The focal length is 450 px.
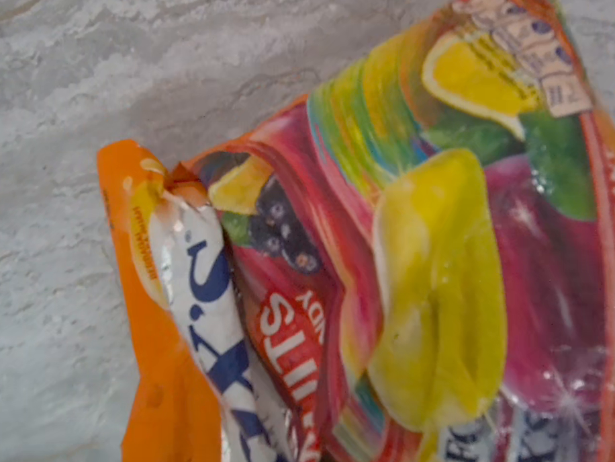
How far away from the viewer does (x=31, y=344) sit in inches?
5.36

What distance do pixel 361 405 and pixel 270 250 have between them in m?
0.037

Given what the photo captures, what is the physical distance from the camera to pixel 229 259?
0.341 feet

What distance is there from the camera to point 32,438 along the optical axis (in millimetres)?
132

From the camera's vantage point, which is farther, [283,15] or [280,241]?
[283,15]

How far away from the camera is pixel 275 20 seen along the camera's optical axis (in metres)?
0.147

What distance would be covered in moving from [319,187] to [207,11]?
8.3cm

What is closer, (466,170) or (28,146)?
(466,170)

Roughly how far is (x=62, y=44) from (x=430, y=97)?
12.4cm

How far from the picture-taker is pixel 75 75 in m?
0.149

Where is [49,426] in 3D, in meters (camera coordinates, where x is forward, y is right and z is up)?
(0.132, -0.078, -0.055)

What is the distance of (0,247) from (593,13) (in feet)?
0.649

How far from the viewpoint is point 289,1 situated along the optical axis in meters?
0.148

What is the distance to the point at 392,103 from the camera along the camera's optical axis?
103 millimetres

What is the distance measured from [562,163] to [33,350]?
15.0cm

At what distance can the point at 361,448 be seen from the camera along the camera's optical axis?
8.9 centimetres

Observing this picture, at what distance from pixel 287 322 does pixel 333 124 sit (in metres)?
0.044

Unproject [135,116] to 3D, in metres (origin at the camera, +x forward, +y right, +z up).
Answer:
(0.145, -0.056, 0.035)

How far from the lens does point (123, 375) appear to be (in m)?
0.133

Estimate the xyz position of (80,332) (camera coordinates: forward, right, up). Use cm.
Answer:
(13.6, -7.0, -2.9)

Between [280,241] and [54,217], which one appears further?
[54,217]
